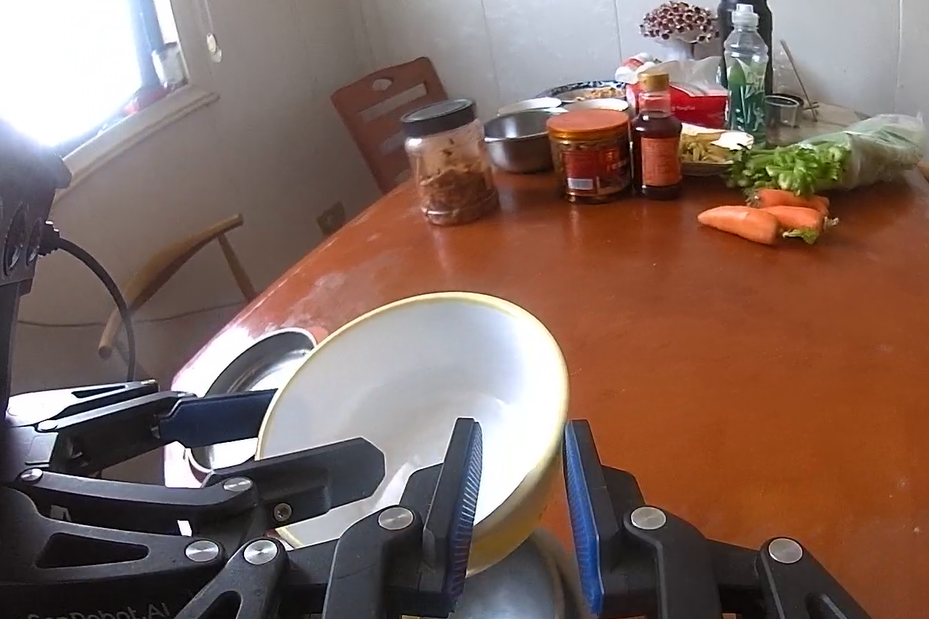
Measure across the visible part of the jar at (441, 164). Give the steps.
True size ≈ 8.8 cm
Opposite edges: (414, 172), (486, 153)
Size in the image = √((486 - 414)² + (172 - 153)²) = 74 px
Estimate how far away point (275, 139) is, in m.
1.090
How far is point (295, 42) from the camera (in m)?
1.048
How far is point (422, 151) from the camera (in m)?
0.484
